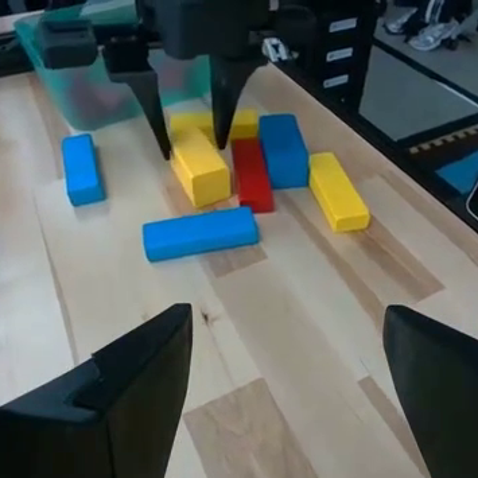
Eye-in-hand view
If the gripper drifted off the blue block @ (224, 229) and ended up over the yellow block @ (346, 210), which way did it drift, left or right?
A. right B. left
A.
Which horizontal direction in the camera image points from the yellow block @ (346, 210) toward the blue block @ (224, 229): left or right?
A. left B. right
A.
